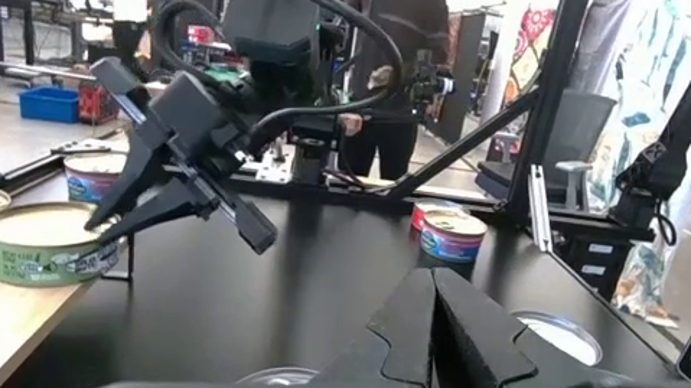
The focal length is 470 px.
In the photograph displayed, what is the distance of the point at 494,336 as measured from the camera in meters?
0.069

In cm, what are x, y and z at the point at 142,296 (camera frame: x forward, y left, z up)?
(45.2, 18.8, -9.6)

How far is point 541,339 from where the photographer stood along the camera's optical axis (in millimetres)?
67

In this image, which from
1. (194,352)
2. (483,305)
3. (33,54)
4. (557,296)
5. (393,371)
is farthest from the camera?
(33,54)

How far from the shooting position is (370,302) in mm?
496

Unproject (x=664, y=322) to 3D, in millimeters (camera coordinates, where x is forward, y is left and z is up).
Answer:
(2668, -1971, -794)

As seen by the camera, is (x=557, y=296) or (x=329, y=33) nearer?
(x=329, y=33)

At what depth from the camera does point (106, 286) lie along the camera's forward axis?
460 mm

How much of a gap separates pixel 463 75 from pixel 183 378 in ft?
14.511

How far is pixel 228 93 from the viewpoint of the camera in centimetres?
36.4

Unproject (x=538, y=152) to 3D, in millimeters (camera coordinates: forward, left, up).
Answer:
(800, -342, 74)

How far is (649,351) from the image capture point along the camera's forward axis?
1.564 feet

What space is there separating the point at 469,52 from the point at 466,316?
4.618 meters

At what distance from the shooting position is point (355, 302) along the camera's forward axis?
0.492 m

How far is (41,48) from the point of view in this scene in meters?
4.144

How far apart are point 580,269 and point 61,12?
4.496 meters

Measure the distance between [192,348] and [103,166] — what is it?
1.264 ft

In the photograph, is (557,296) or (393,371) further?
(557,296)

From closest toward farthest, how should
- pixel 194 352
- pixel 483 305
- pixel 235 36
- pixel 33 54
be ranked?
pixel 483 305 → pixel 235 36 → pixel 194 352 → pixel 33 54

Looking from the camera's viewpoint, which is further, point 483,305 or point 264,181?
point 264,181

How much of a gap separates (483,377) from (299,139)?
716mm

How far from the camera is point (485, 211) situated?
83.9 cm

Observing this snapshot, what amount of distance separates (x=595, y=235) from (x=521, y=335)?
0.913 meters
